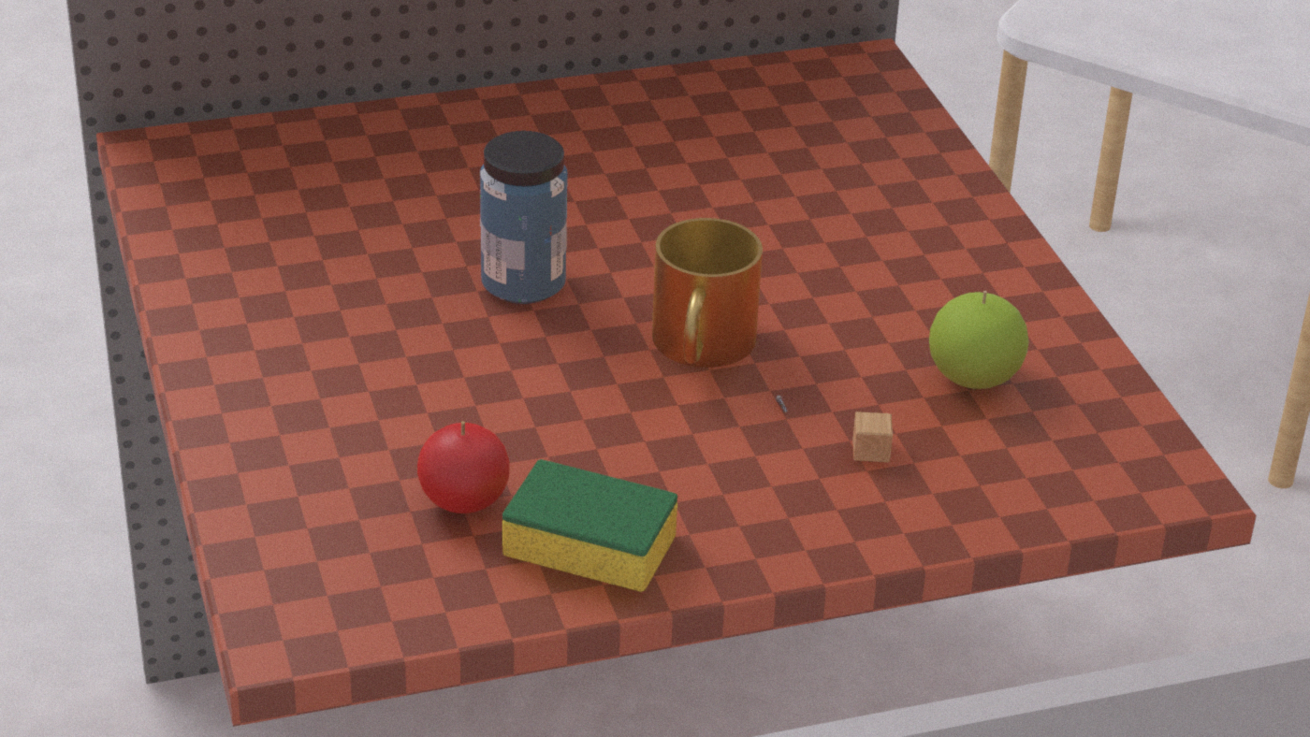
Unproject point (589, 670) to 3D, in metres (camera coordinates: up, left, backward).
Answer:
(-0.305, 0.066, -2.571)

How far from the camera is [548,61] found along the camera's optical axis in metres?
2.25

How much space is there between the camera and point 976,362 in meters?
1.85

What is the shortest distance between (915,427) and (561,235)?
0.31 metres

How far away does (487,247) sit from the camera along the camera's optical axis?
1937 mm

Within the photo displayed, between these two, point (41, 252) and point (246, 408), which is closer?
point (246, 408)

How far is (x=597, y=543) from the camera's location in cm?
167.8

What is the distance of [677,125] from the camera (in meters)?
2.18

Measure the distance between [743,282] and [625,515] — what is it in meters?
0.25

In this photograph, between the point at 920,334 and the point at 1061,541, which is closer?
the point at 1061,541

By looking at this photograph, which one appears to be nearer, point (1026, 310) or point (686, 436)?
point (686, 436)

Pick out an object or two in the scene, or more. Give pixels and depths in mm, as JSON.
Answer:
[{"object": "mug", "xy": [706, 292], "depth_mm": 1859}, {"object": "sponge", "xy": [589, 525], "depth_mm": 1688}]

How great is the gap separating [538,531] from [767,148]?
58.0 centimetres

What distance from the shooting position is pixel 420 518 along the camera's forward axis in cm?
174.6

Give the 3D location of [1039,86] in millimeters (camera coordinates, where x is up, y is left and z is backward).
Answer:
(396, -539, -3570)

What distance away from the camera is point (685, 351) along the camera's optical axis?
1850mm

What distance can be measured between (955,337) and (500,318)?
350mm

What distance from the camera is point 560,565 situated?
1.70m
